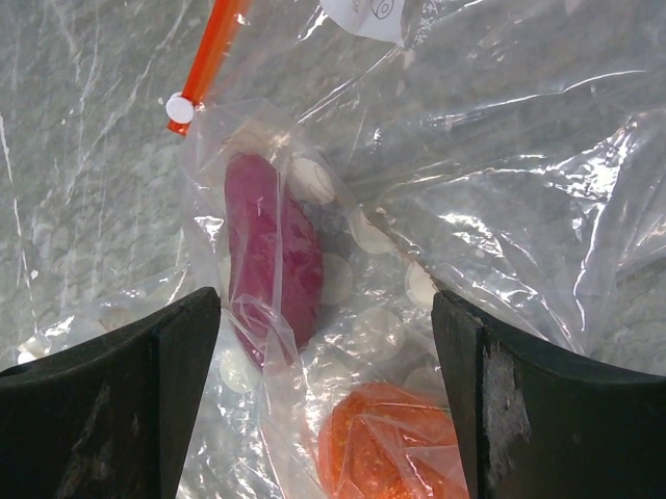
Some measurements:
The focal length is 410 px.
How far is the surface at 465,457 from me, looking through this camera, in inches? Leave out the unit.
4.3
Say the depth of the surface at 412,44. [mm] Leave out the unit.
210
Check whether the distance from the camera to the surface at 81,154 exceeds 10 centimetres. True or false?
True
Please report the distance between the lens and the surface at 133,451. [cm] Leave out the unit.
8.7
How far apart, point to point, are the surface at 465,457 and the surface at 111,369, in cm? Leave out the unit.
9.1
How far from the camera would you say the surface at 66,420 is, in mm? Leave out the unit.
65
